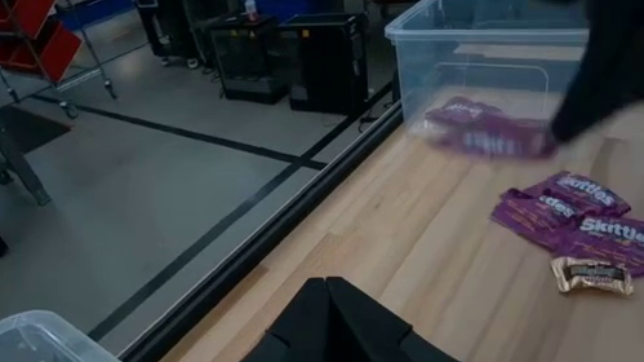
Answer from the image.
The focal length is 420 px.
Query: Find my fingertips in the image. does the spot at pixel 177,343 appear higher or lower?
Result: lower
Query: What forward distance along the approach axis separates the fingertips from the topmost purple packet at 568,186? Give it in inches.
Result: 12.6
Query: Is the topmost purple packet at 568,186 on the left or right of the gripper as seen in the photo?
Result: right
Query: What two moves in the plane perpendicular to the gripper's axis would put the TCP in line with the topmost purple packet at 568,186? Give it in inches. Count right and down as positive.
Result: 11.2, 2.1
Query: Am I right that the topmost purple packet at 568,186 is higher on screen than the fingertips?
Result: yes
